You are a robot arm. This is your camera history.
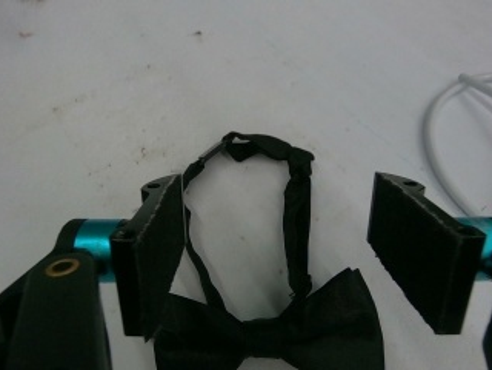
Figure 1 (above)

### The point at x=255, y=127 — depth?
about 21.5 centimetres

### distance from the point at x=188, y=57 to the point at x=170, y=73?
about 2.0 centimetres

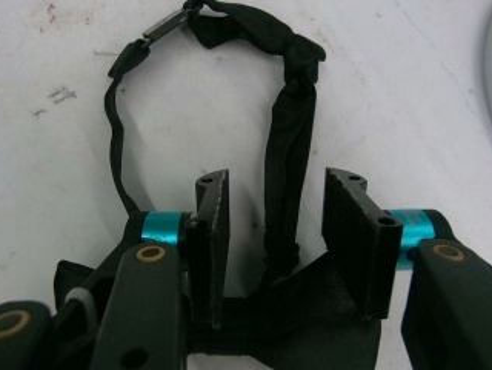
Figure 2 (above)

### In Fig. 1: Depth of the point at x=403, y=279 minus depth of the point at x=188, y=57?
about -15.7 centimetres

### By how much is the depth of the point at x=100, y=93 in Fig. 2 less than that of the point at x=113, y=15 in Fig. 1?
15.3 centimetres

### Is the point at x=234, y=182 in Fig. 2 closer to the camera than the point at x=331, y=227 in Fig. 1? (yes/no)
yes

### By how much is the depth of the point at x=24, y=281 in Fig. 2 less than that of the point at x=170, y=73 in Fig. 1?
13.3 centimetres

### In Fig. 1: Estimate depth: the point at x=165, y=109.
about 22.2 centimetres

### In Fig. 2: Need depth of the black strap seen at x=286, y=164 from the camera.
about 11.5 centimetres

